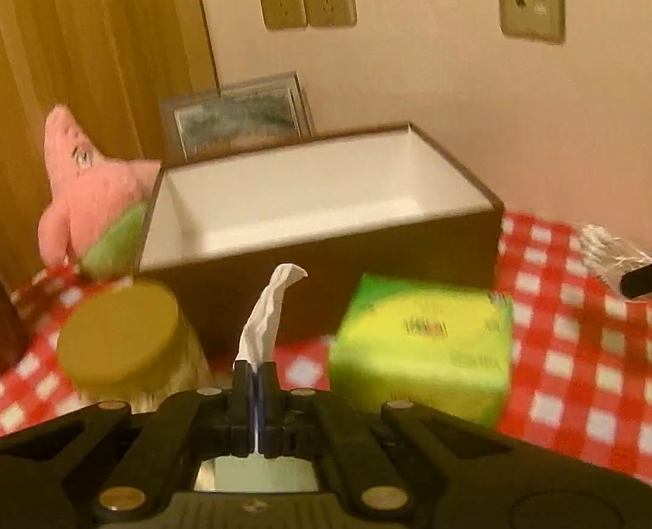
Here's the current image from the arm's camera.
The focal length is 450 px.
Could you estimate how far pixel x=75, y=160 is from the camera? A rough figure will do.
0.52 metres.

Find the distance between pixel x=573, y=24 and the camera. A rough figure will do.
0.42 metres.

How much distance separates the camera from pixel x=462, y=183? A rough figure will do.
0.47 metres.

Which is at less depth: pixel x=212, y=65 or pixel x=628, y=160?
Pixel x=628, y=160.

